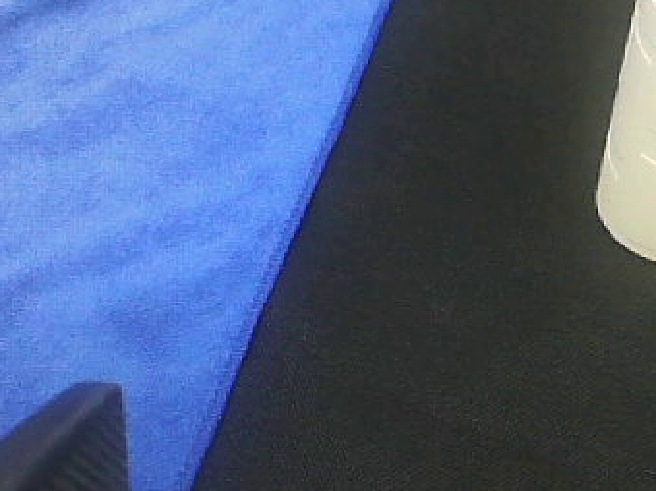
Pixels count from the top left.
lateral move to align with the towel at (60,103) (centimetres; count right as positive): -15.5
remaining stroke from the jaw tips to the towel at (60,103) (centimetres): 35.9
